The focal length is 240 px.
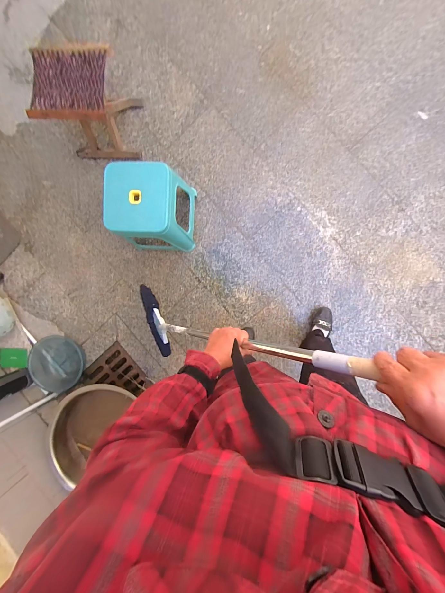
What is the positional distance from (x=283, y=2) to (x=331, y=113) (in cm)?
54.4

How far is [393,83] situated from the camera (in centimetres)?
105.9

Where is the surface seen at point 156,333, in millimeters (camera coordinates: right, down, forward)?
(-274, 155, 1010)

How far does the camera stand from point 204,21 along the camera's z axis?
1128 millimetres

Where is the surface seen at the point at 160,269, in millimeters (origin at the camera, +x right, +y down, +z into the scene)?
(-314, -140, 1234)

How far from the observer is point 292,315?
1184 millimetres

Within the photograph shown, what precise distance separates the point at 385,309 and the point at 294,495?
1232 mm

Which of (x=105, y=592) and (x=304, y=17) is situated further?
(x=304, y=17)

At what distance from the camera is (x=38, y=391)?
4.119 feet

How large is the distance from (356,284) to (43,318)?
164.9cm

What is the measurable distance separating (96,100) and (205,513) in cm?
125.6

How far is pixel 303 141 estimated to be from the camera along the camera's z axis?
1.12m

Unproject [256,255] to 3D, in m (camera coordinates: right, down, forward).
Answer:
(0.166, -0.199, 1.177)

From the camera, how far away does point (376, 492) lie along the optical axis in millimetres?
172

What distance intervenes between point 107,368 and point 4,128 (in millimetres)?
1426

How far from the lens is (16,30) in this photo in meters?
1.22

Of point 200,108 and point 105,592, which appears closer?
point 105,592

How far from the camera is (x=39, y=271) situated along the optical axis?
1288 millimetres

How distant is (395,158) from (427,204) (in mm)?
251

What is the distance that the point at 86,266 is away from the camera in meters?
1.27
